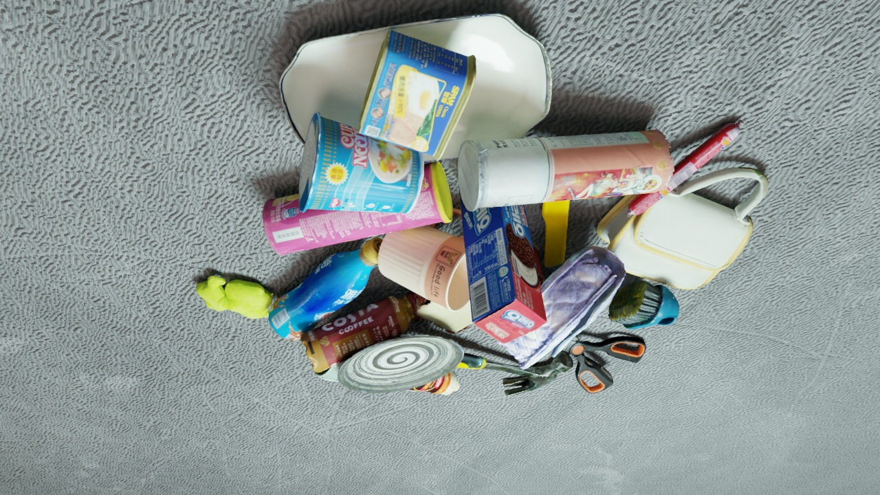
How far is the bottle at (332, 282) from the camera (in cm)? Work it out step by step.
Edge pixels: (269, 323), (381, 239)
Real size across the line of sight ≈ 18.8 cm
Apparent size = sqrt((381 - 269)^2 + (323 - 239)^2) = 140 px
Focal length ≈ 630 px
Distance from the camera = focal length * real size / apparent size = 630 * 18.8 / 140 = 84.6 cm
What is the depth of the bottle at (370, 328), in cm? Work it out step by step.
Edge pixels: (307, 356), (425, 299)
Real size across the line of sight ≈ 18.2 cm
Apparent size = sqrt((425 - 307)^2 + (356 - 299)^2) = 131 px
Distance from the camera = focal length * real size / apparent size = 630 * 18.2 / 131 = 87.5 cm
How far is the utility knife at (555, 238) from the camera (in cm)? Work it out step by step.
Edge pixels: (555, 201), (555, 266)
Real size across the line of sight ≈ 8.3 cm
Apparent size = 266 - 201 = 65 px
Distance from the camera = focal length * real size / apparent size = 630 * 8.3 / 65 = 80.4 cm
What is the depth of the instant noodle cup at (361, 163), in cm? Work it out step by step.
Edge pixels: (301, 164), (424, 163)
Real size across the line of sight ≈ 12.3 cm
Apparent size = sqrt((424 - 301)^2 + (164 - 163)^2) = 123 px
Distance from the camera = focal length * real size / apparent size = 630 * 12.3 / 123 = 63.0 cm
